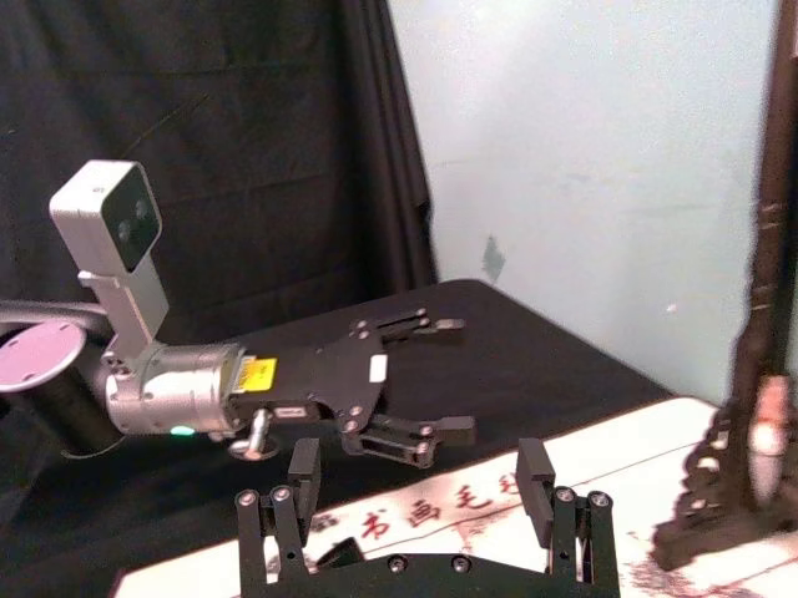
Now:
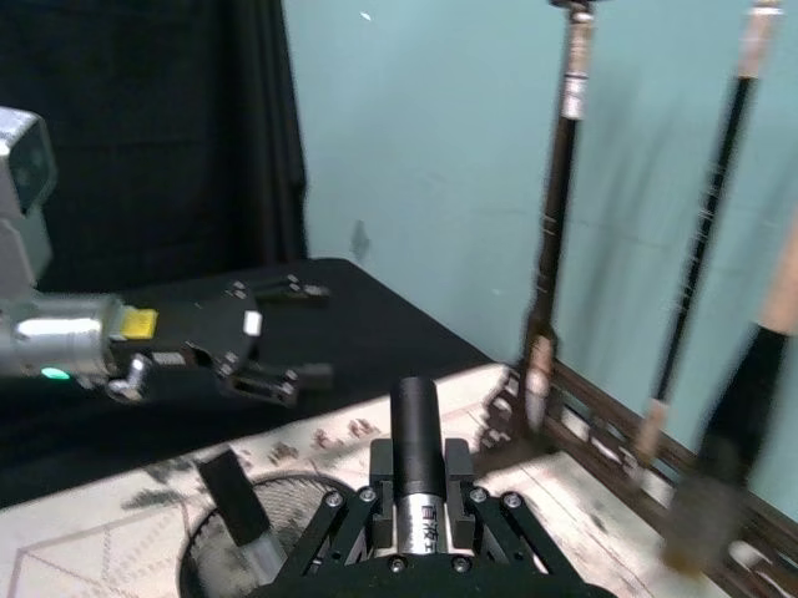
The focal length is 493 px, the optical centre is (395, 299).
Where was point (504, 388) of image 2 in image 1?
[710, 443]
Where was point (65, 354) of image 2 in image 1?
[189, 411]
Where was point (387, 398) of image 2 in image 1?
[542, 446]
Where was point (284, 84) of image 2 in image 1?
[401, 105]
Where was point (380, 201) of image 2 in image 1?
[513, 212]
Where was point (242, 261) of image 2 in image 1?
[372, 289]
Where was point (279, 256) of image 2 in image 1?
[409, 282]
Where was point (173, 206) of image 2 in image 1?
[304, 241]
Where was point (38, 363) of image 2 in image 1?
[165, 420]
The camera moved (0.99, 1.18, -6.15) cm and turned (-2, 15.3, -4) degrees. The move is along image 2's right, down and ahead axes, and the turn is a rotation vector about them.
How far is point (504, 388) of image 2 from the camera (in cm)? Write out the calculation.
Match in image 1: (710, 443)
Lens distortion: small
Without the rotation = (710, 443) rotated by (2, -15.3, 4) degrees = (538, 424)
Shift in y = 424 - 388 = 36 px
Pixels from centre = 424 - 299 = 125 px
Depth = (focal length * move down - pixels from centre * move ahead) / shift = (493 * 1.18 - 125 * (-6.15)) / 36 = (581.74 - (-768.75)) / 36 = 1350.49 / 36 = 37.5 cm
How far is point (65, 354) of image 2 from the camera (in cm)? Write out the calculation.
Match in image 1: (189, 411)
Lens distortion: small
Without the rotation = (189, 411) rotated by (2, -15.3, 4) degrees = (4, 388)
Shift in x = 4 - 65 = -61 px
Pixels from centre = 4 - 395 = -391 px
Depth = (focal length * move right - pixels from centre * move ahead) / shift = (493 * 0.99 - (-391) * (-6.15)) / (-61) = (488.07 - 2404.65) / (-61) = -1916.58 / (-61) = 31.4 cm
